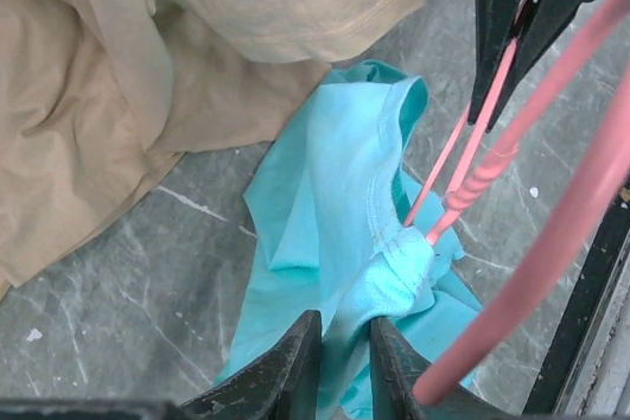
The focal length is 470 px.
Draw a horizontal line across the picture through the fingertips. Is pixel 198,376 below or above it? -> below
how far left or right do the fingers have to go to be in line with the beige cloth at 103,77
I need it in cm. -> 24.1 left
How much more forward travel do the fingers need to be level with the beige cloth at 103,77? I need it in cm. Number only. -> 33.8
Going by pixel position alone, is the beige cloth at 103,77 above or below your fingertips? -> above
